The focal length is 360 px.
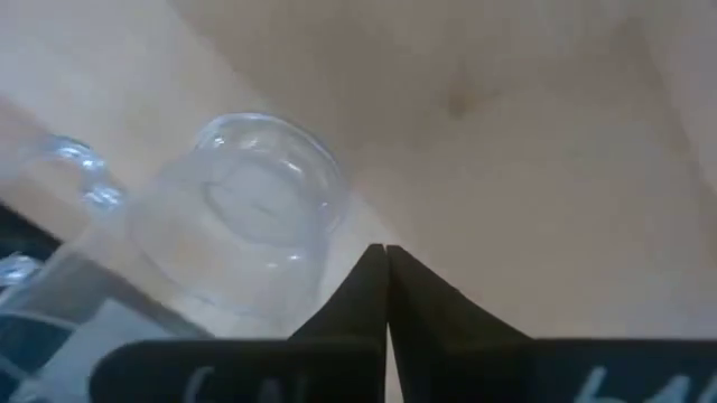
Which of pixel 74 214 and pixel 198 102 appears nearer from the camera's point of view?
pixel 198 102

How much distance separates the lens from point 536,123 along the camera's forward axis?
4.26 inches

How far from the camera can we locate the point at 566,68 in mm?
97

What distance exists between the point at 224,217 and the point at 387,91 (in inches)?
3.83

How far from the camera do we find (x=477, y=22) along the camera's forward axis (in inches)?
3.72

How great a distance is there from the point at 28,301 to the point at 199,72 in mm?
213

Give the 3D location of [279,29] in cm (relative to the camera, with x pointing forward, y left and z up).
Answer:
(10.7, 2.3, 5.1)

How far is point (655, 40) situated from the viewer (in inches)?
3.47

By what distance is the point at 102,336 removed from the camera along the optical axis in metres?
0.237

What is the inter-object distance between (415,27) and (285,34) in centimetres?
3.8

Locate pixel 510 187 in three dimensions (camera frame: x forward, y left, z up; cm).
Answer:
(12.4, -5.2, 0.5)

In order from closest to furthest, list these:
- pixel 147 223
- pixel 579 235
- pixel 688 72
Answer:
pixel 688 72
pixel 579 235
pixel 147 223

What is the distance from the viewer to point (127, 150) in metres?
0.156

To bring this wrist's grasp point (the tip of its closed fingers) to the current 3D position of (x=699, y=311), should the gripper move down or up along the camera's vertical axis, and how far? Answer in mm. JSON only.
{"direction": "down", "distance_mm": 24}

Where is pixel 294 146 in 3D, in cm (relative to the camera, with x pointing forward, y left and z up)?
(13.4, 2.3, 2.0)

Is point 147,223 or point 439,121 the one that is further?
point 147,223

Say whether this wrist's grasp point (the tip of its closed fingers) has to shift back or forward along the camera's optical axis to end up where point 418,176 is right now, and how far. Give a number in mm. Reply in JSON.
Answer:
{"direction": "forward", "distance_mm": 21}

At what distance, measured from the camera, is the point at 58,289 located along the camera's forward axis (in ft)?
0.758

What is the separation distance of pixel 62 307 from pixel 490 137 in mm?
274

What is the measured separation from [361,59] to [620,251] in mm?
114

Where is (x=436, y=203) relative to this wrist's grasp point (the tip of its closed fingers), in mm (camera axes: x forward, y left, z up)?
(27, -19, 18)

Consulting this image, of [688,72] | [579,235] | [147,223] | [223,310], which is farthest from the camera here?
[223,310]

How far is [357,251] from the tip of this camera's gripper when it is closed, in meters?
0.056

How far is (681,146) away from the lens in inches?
4.04

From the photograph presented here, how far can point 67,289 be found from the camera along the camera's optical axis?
0.232 m

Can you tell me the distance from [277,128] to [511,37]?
3.12 inches

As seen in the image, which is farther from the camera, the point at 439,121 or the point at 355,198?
the point at 355,198
